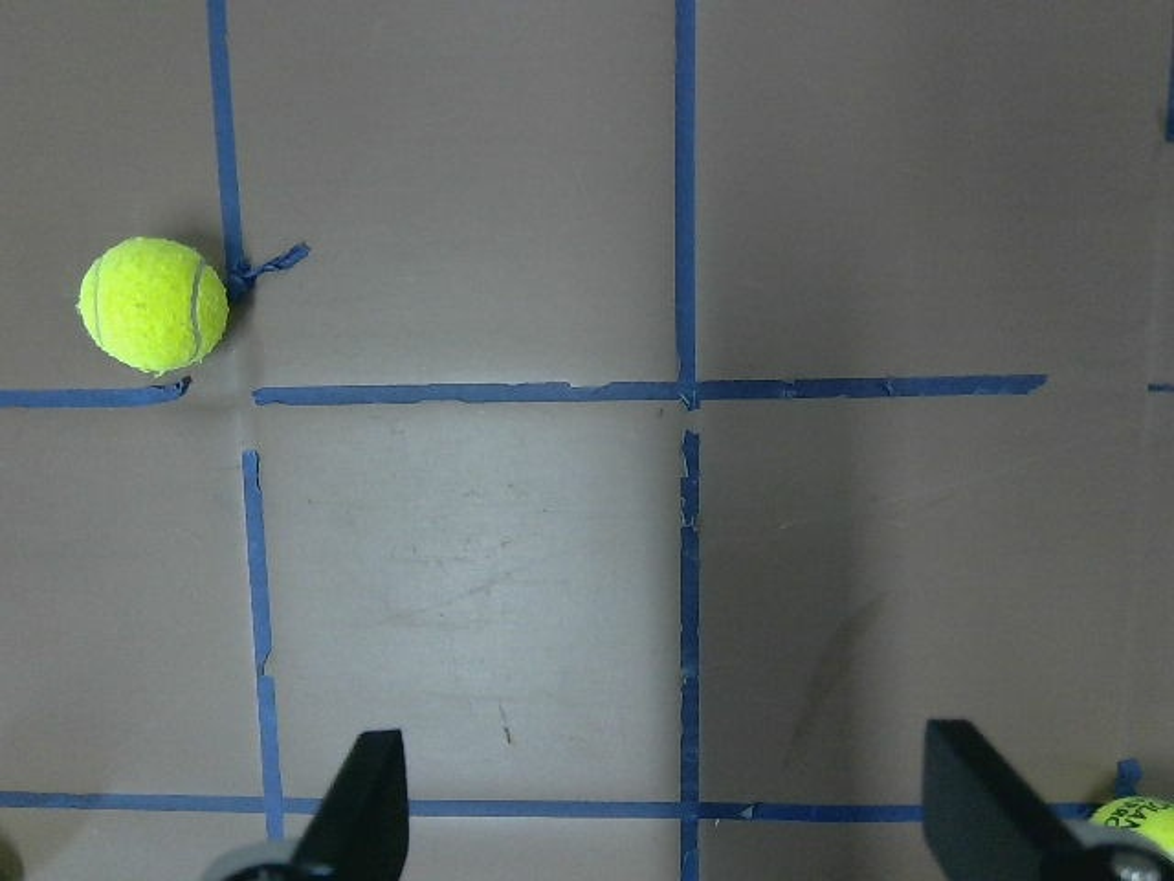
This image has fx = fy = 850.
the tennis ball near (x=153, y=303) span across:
6.3 cm.
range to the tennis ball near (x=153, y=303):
40.1 cm.
